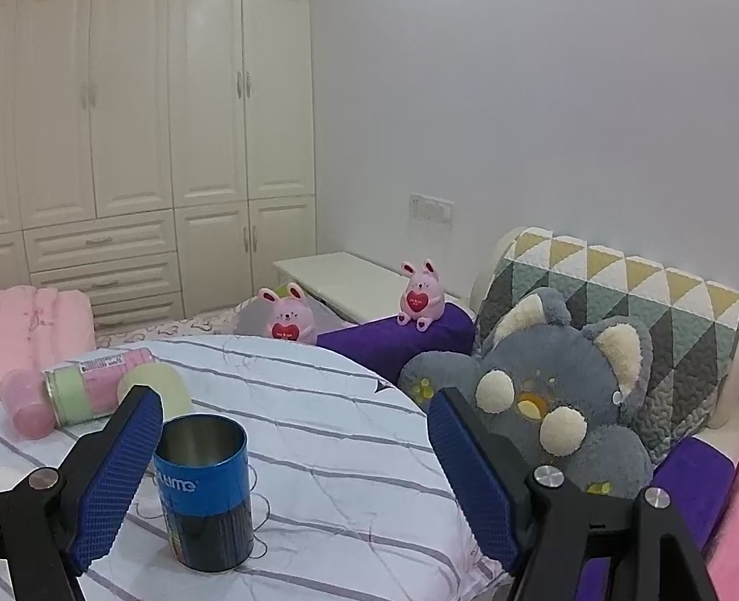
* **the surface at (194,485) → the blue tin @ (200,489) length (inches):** 0.2
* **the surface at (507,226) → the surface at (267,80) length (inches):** 58.9
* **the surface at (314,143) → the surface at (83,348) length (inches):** 64.7
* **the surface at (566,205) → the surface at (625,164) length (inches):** 8.9
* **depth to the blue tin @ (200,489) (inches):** 8.9
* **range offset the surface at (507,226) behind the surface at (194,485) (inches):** 41.5
